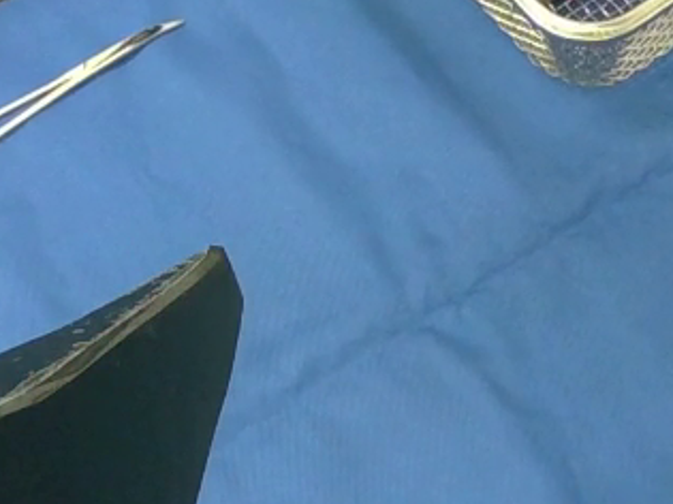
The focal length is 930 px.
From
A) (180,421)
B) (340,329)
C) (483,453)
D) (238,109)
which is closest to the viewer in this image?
(180,421)

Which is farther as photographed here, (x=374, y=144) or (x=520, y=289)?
(x=374, y=144)

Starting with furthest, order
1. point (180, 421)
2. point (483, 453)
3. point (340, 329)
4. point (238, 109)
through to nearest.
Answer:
point (238, 109), point (340, 329), point (483, 453), point (180, 421)

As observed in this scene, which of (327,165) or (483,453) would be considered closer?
(483,453)

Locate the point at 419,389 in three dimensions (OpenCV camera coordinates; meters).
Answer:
(0.030, 0.048, 0.330)

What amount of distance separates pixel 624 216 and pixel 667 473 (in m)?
0.091

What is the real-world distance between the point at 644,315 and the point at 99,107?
0.227 m

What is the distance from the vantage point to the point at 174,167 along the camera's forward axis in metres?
0.371

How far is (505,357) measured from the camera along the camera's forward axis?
32.6cm

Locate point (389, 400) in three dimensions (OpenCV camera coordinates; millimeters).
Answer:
(20, 51, 331)

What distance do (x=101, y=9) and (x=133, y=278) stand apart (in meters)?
0.118

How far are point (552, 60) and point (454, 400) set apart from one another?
0.126m

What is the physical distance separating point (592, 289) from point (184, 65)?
185mm

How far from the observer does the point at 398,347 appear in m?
0.335

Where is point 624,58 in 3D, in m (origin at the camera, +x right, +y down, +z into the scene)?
(0.101, -0.068, 0.310)

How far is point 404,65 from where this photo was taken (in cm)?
36.3

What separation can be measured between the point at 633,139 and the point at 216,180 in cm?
16.0

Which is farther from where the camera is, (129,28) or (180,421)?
(129,28)

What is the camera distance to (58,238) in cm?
37.3

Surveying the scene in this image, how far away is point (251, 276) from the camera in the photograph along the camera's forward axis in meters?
0.353

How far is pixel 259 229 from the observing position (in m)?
0.357

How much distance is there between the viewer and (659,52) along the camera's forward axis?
0.329 meters

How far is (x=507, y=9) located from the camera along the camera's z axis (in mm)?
325
